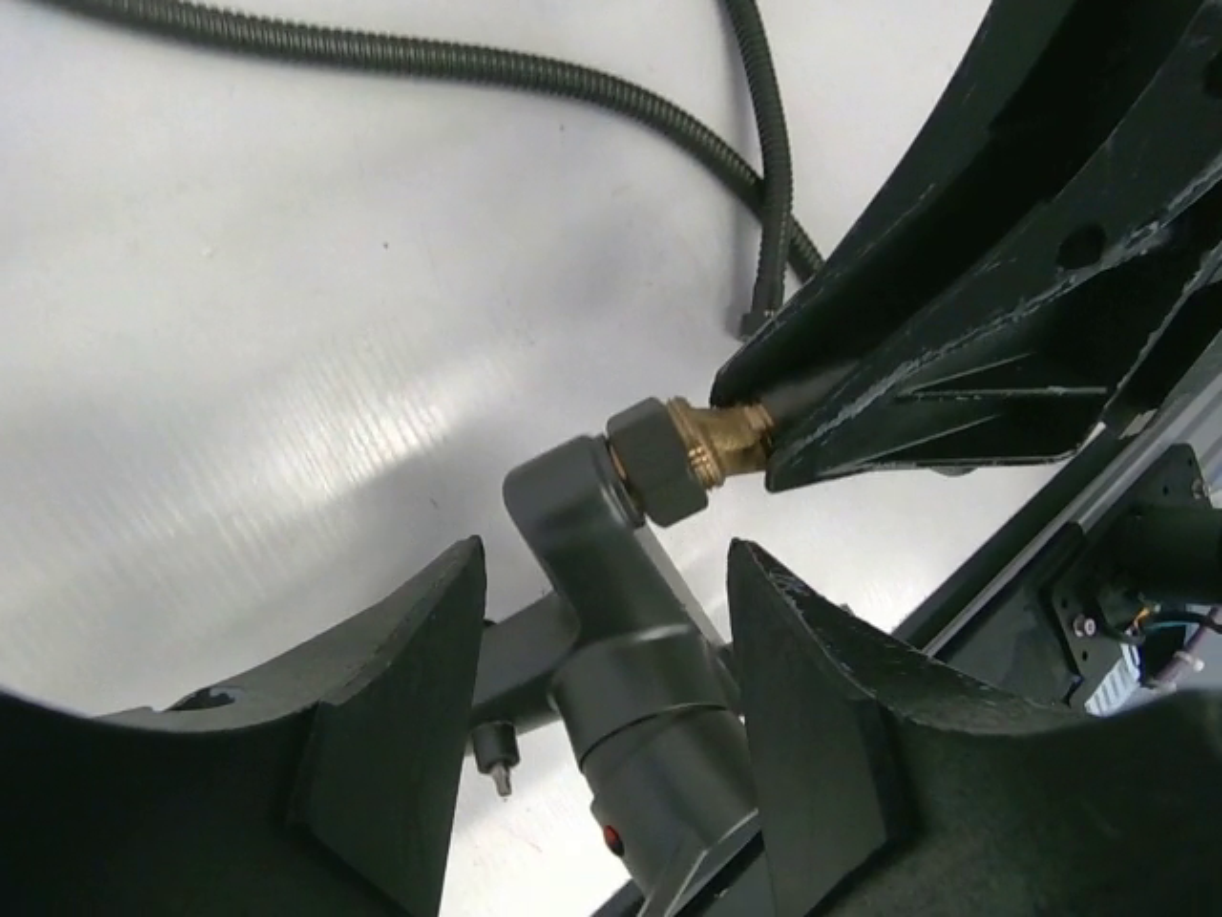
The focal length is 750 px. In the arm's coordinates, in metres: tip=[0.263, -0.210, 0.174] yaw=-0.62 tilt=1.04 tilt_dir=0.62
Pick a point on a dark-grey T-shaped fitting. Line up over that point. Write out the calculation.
Dark-grey T-shaped fitting: pixel (608, 631)
Where the gripper would land: (540, 550)
Offset right in the image ~ 0.020 m
Offset up in the image ~ -0.021 m
Image right, in the arm's axes = (cos(yaw), sin(yaw)) = (cos(-0.62), sin(-0.62)) = (0.814, -0.581)
Image up, in the arm's axes = (-sin(yaw), cos(yaw)) = (0.581, 0.814)
Move = offset right * image right + offset up * image up = 0.020 * (0.814, -0.581) + (-0.021) * (0.581, 0.814) = (0.004, -0.029) m
New position = tip + move = (0.263, -0.210) + (0.004, -0.029) = (0.267, -0.239) m
Distance to move = sqrt(0.004**2 + (-0.029)**2) = 0.029 m
Lined up before the move (within 0.02 m)? 0.029 >= 0.02, so no
